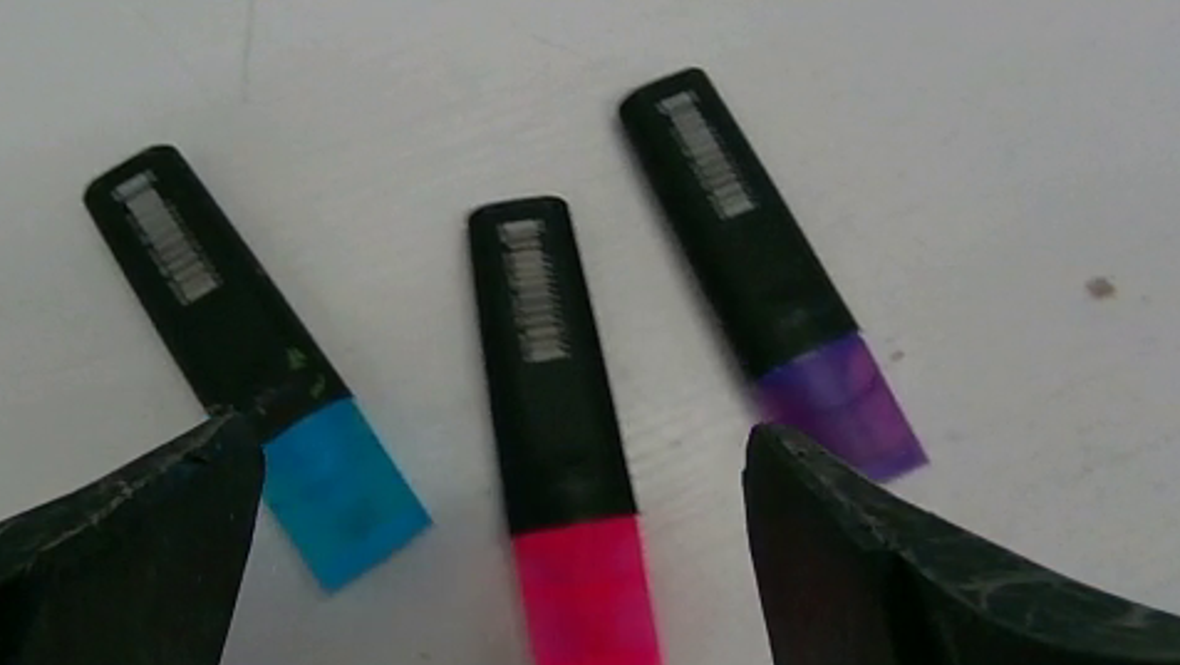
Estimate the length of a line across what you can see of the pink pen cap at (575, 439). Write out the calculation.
True span ≈ 2.5 cm
Opposite edges: (500, 453), (617, 432)
Span in pixels = √((617 − 500)² + (453 − 432)²) = 119 px
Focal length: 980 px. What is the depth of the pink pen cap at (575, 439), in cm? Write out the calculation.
Depth = focal length × true span / span in pixels = 980 × 2.5 / 119 = 20.6 cm
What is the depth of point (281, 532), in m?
0.21
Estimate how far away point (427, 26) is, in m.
0.24
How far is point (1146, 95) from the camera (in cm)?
24.8
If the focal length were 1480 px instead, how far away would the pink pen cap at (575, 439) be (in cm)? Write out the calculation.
Depth = focal length × true span / span in pixels = 1480 × 2.5 / 119 = 31.1 cm
